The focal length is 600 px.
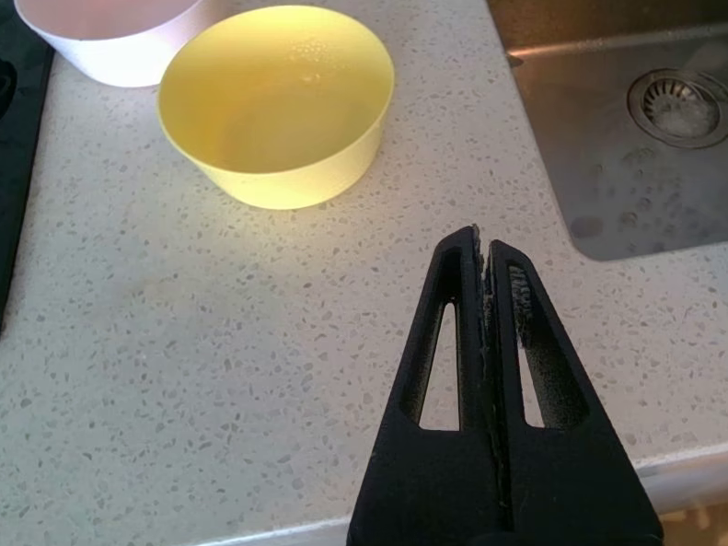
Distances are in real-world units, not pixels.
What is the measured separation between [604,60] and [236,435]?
0.620 metres

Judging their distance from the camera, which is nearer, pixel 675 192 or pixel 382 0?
pixel 382 0

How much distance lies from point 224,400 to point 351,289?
0.256 feet

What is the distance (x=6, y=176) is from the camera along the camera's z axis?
354mm

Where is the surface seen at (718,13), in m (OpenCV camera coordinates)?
(0.419, -0.308, 0.680)

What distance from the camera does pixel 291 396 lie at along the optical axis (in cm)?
27.4

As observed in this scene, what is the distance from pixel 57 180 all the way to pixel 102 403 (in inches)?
5.63

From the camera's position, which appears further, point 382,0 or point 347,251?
point 382,0

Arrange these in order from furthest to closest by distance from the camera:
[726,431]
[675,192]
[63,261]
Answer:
[675,192], [63,261], [726,431]

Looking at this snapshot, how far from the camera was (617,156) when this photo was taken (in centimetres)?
61.0

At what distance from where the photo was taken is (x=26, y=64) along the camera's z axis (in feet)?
1.307

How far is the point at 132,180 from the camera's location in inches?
13.71

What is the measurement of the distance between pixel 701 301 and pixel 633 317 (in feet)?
0.113

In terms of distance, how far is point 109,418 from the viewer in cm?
27.6

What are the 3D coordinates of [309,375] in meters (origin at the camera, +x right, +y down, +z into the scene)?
(-0.024, 0.046, 0.278)

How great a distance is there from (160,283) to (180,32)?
15.3 centimetres

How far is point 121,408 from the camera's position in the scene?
0.278 meters

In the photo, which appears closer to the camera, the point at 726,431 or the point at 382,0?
the point at 726,431

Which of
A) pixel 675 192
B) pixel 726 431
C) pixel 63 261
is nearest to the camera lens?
pixel 726 431

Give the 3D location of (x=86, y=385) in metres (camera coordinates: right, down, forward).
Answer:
(-0.124, 0.051, 0.286)

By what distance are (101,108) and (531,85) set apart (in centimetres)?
47.4

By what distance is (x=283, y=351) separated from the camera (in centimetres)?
28.6

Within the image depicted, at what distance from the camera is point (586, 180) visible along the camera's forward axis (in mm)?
599
